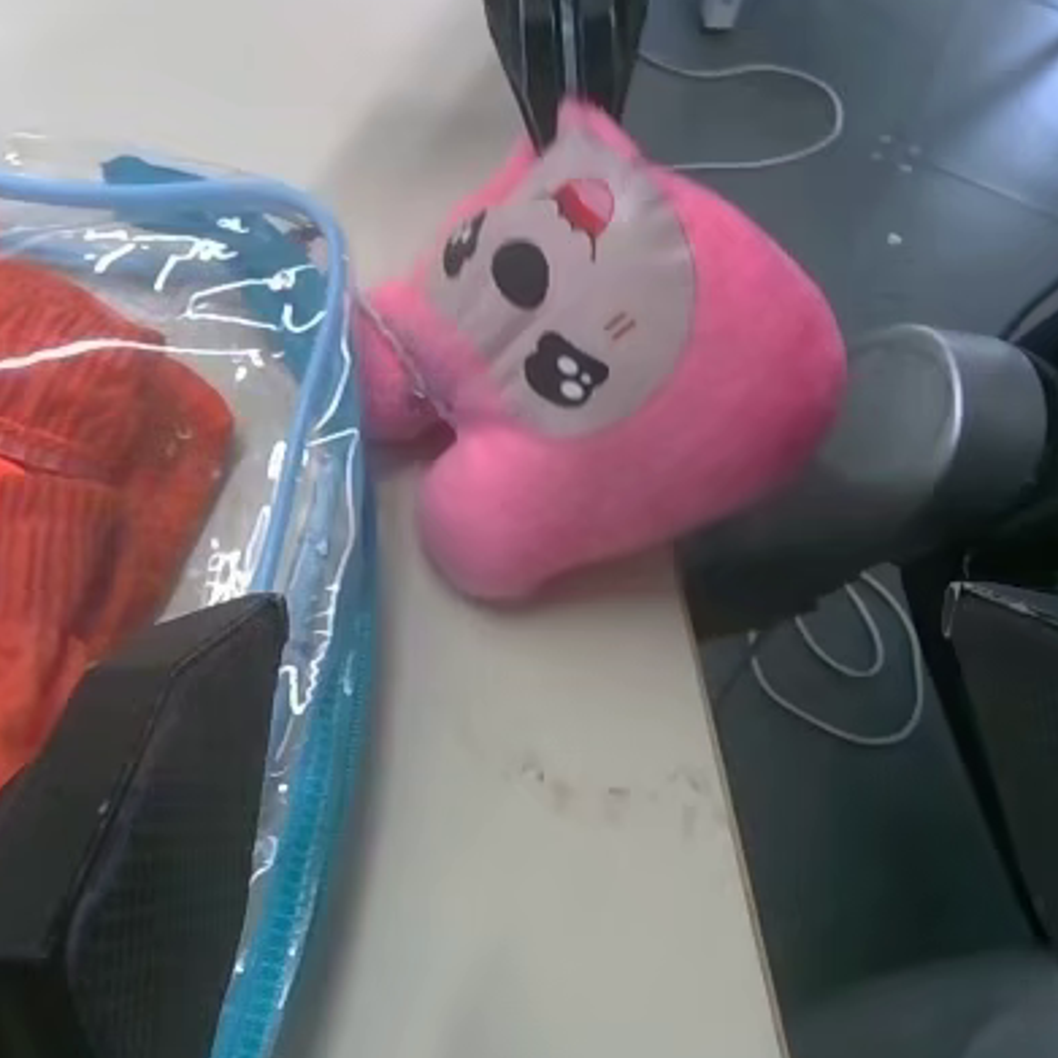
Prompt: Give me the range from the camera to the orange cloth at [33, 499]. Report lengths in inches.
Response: 8.0 inches or so.

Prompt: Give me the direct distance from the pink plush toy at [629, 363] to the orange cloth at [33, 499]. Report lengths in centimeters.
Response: Approximately 11.6 centimeters.

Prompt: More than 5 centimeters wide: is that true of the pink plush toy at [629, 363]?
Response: yes

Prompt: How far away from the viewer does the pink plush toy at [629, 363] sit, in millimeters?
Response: Approximately 203 millimeters.

